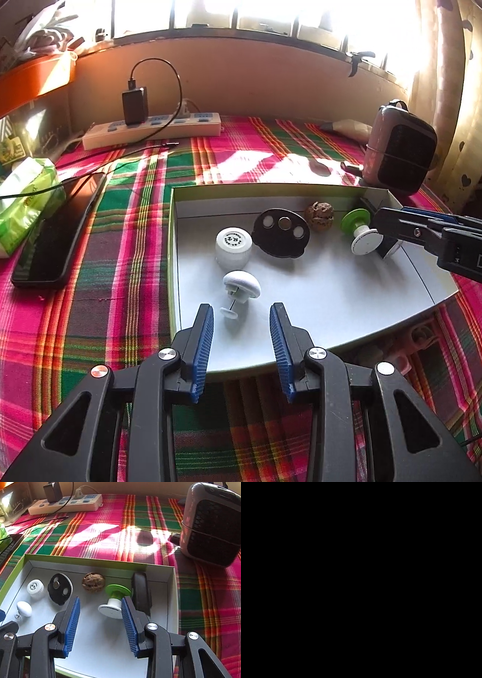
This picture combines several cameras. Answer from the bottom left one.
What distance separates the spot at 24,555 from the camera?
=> 20.1 centimeters
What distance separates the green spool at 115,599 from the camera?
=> 16.2 centimeters
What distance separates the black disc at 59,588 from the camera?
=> 17.9 centimeters
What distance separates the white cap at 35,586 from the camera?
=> 17.9 centimeters
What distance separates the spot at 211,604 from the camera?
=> 17.8 centimeters
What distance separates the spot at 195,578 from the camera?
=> 20.6 centimeters
